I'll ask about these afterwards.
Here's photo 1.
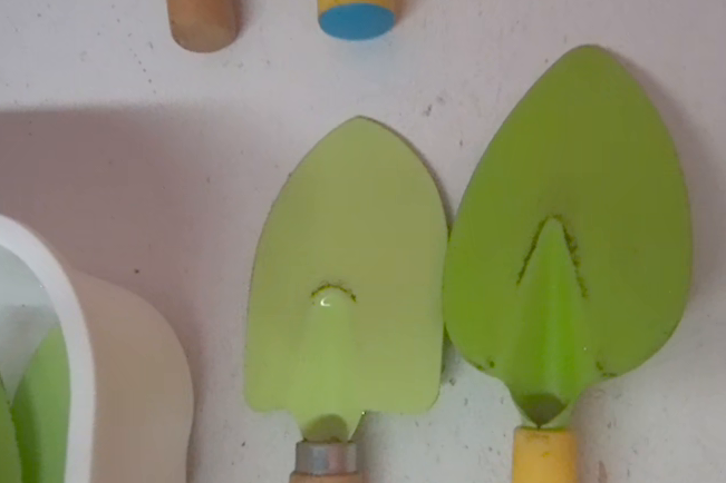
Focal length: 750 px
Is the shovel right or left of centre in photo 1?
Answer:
Right.
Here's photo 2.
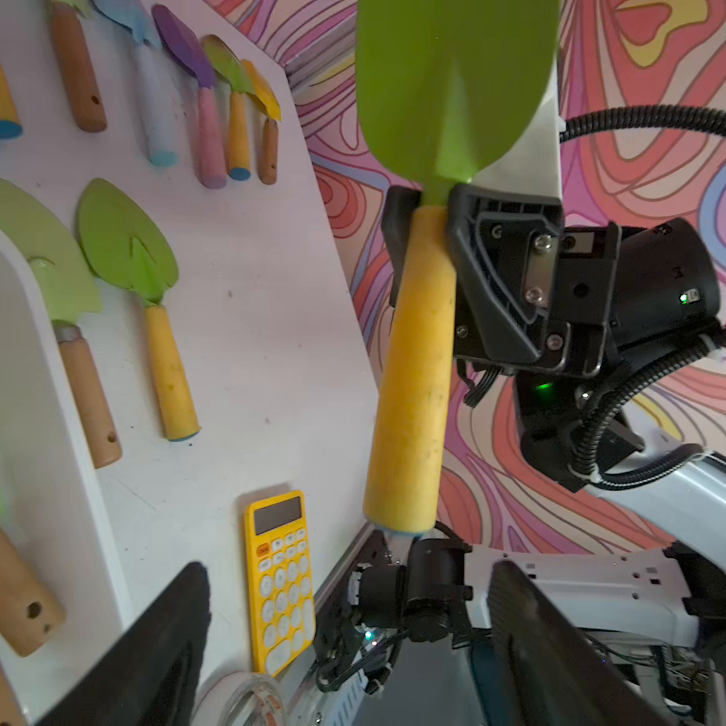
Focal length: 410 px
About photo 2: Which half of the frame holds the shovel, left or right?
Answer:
Left.
